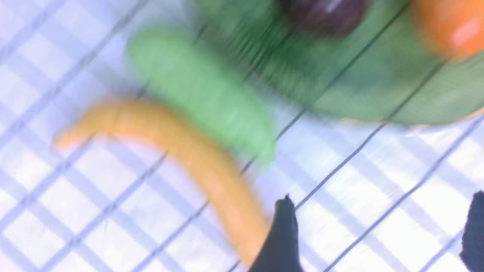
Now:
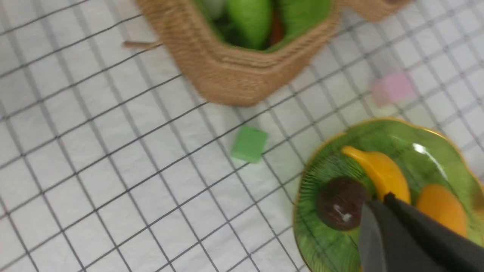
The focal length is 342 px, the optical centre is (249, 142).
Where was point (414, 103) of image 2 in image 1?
out of view
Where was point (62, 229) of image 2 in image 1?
out of view
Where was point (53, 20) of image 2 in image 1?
out of view
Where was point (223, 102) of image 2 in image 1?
out of view
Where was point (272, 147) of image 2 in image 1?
out of view
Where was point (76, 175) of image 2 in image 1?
out of view
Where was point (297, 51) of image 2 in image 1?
out of view
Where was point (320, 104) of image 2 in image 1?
out of view
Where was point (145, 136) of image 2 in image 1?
out of view
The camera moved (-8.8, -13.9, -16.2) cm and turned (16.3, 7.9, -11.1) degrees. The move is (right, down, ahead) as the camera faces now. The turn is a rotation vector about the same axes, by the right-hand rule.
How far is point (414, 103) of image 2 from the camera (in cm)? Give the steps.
In image 1: out of view, so can't triangulate
Depth ≈ 51.3 cm
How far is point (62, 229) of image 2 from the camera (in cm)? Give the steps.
In image 1: out of view, so can't triangulate
Depth ≈ 41.4 cm
